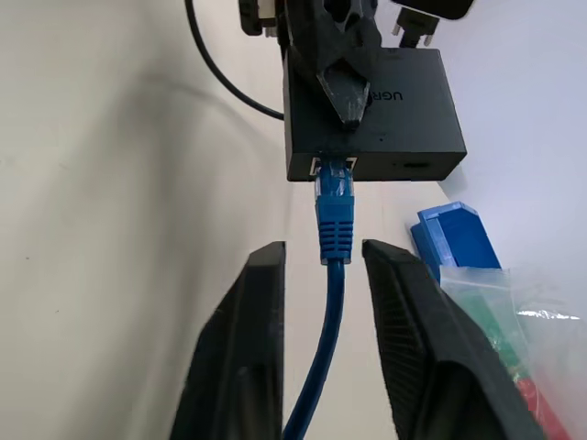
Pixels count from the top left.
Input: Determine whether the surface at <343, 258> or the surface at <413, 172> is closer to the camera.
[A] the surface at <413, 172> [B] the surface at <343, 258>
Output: B
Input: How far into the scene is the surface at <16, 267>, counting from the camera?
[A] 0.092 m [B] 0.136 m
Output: B
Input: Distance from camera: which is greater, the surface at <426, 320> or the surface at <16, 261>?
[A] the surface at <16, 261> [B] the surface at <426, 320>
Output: A
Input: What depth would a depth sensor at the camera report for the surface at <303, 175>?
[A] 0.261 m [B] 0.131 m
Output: B
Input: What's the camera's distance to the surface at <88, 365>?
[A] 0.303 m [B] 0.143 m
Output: B
